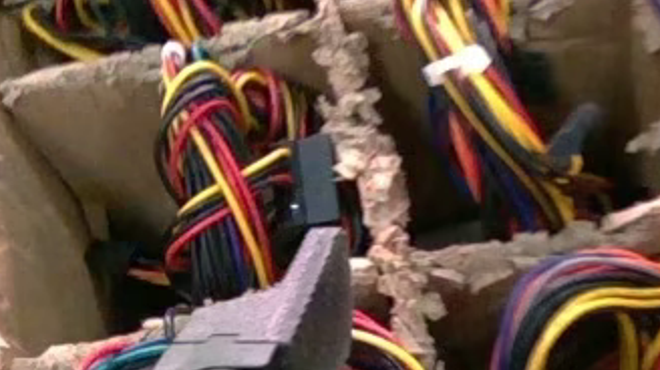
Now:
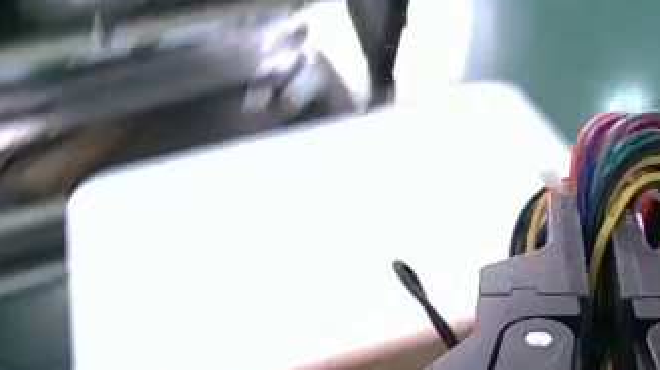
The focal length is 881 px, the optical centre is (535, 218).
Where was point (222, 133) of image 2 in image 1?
out of view
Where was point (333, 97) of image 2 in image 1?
out of view
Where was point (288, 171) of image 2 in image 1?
out of view
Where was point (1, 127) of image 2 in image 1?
out of view
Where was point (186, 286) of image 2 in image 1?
out of view
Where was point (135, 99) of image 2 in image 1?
out of view
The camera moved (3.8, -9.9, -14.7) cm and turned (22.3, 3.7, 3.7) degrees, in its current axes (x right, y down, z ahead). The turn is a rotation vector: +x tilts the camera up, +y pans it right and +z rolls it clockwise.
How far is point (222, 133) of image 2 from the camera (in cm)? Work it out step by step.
Same point in image 1: out of view, so can't triangulate
Depth ≈ 166.5 cm
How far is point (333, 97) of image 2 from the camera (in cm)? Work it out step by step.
Same point in image 1: out of view, so can't triangulate
Depth ≈ 175.0 cm
